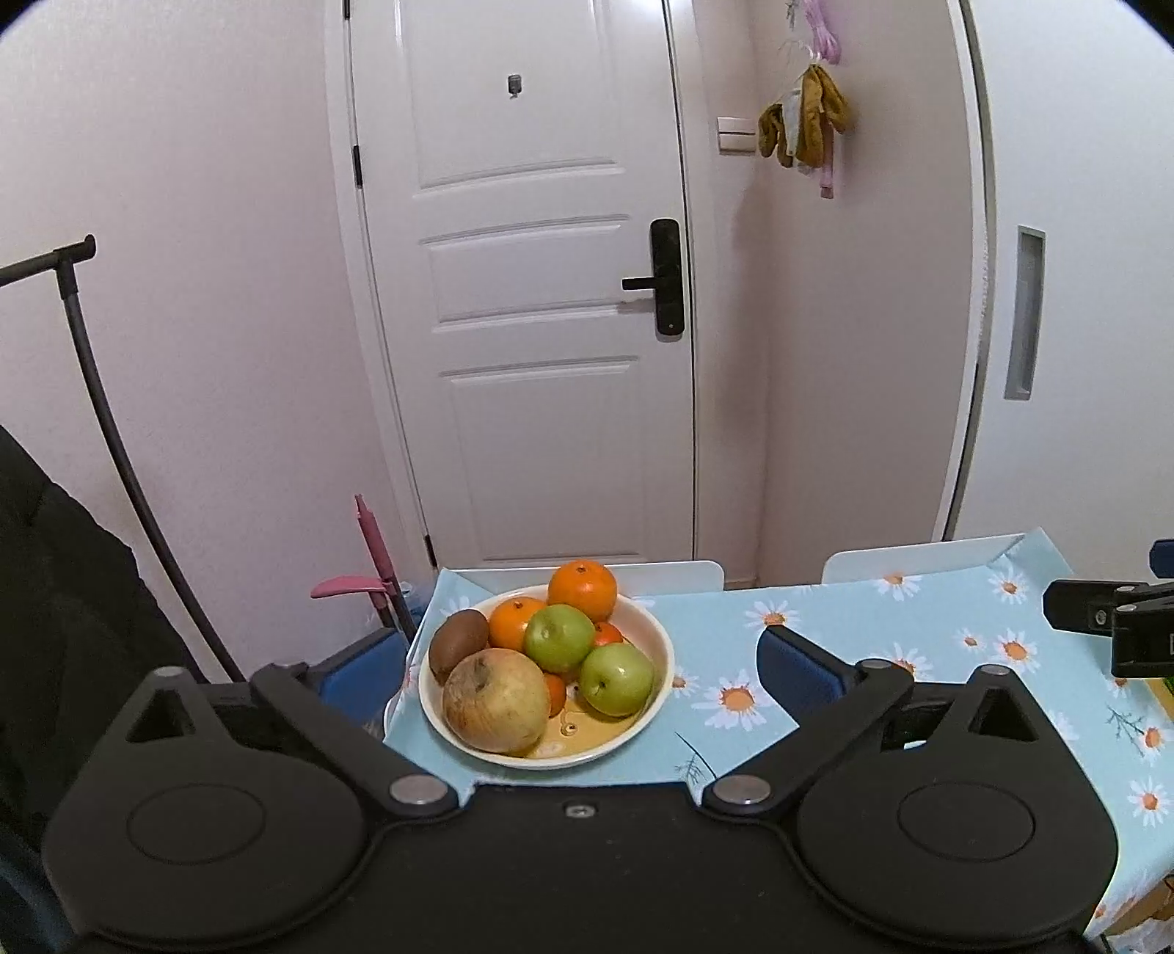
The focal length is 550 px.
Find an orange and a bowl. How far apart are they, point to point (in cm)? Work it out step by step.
Orange: pixel (585, 584), depth ≈ 44.6 cm
Bowl: pixel (580, 733), depth ≈ 38.4 cm
Difference in the image plane ≈ 10.5 cm
Depth difference = 44.6 - 38.4 = 6.2 cm
Distance = sqrt(difference in the image plane^2 + depth difference^2) = sqrt(10.5^2 + 6.2^2) = 12.2 cm
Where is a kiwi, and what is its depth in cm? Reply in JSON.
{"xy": [462, 634], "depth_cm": 41.2}
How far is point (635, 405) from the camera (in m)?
1.33
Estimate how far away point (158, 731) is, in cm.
6.9
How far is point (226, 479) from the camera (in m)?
0.78
